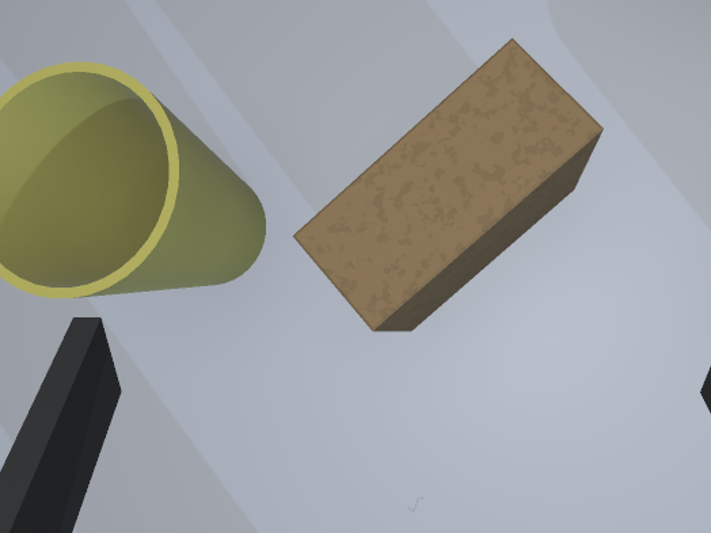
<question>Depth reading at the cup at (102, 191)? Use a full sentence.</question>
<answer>The distance from the camera to the cup at (102, 191) is 26.7 cm.</answer>
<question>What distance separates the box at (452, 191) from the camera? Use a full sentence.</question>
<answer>The camera sees the box at (452, 191) at a depth of 20.0 cm.</answer>
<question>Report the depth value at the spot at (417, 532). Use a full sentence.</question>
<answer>The depth at the spot at (417, 532) is 28.0 cm.</answer>
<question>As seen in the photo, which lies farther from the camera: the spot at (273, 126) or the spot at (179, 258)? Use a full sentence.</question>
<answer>Comparing how far the spot at (273, 126) and the spot at (179, 258) are from the camera, the farther is the spot at (273, 126).</answer>
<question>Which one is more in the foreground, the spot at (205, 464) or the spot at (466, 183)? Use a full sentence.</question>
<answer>Of the spot at (205, 464) and the spot at (466, 183), the lower depth value goes to the spot at (466, 183).</answer>
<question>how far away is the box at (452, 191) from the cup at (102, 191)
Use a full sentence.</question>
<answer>Measured in 3D, the distance from the cup at (102, 191) to the box at (452, 191) is 13.7 cm.</answer>
